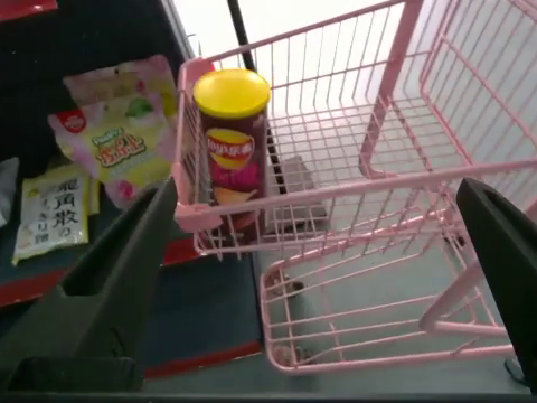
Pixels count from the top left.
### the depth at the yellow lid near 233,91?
Roughly 31.9 cm from the viewpoint.

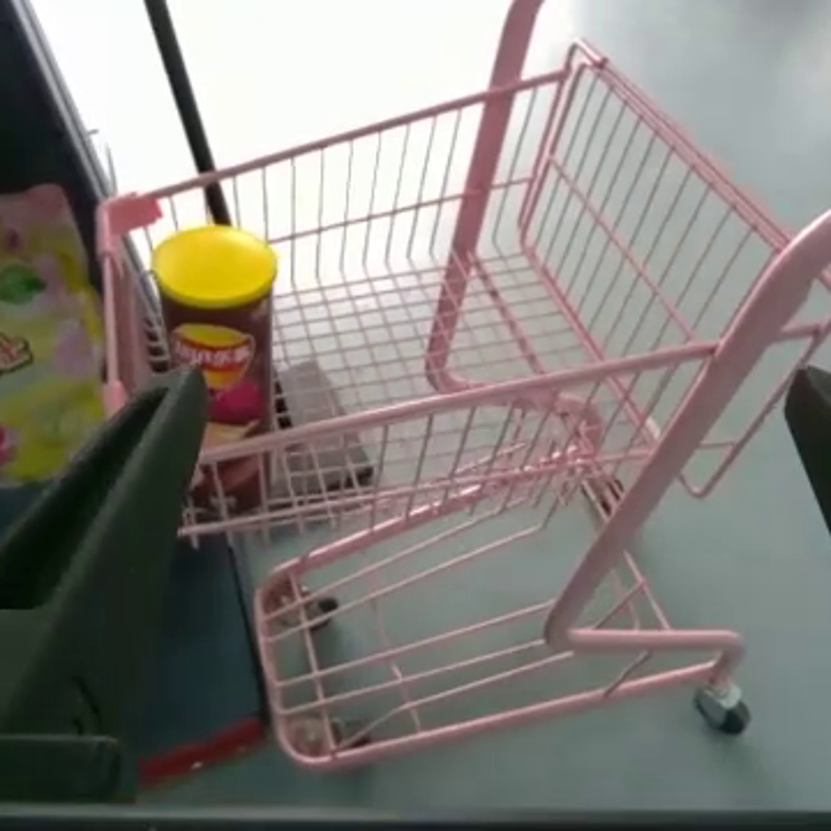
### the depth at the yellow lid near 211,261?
Roughly 41.8 cm from the viewpoint.

